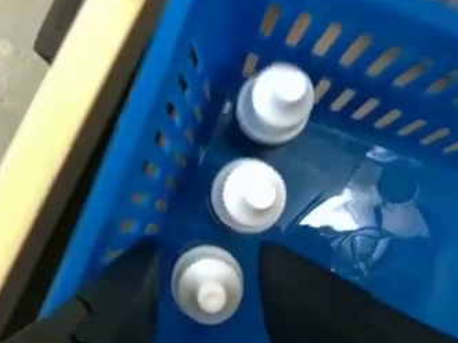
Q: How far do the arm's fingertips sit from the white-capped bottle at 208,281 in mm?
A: 13
